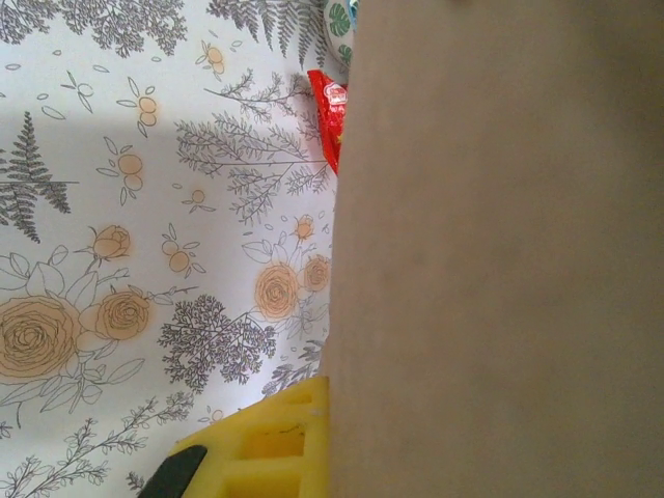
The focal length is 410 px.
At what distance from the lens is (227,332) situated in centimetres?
26.6

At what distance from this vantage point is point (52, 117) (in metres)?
0.197

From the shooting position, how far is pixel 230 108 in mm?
271

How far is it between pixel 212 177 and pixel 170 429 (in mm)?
155

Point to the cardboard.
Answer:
(497, 259)

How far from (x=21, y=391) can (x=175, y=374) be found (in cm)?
7.4

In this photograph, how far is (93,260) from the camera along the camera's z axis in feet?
0.686

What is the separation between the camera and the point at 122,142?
0.724 feet

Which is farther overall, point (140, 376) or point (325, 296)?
point (325, 296)

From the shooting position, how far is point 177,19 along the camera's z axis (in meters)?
0.245

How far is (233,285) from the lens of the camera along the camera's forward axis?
27.0 cm

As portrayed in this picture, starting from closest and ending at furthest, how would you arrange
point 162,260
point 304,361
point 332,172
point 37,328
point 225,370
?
point 37,328 < point 162,260 < point 225,370 < point 304,361 < point 332,172

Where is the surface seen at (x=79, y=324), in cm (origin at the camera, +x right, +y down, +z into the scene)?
(-13.0, 3.8, 20.4)

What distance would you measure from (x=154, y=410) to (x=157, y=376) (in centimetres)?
1.9

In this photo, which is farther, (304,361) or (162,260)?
(304,361)

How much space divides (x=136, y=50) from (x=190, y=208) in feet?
0.305

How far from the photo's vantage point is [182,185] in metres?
0.245

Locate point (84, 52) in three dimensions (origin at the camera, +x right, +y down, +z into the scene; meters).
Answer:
(-0.131, -0.103, 0.208)
